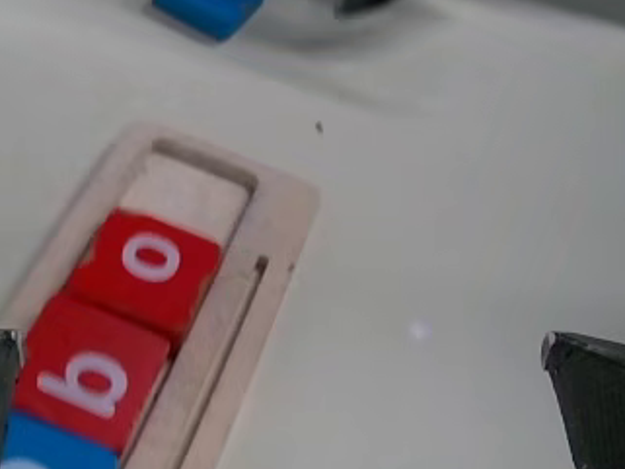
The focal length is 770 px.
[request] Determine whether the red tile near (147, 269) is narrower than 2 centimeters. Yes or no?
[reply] No
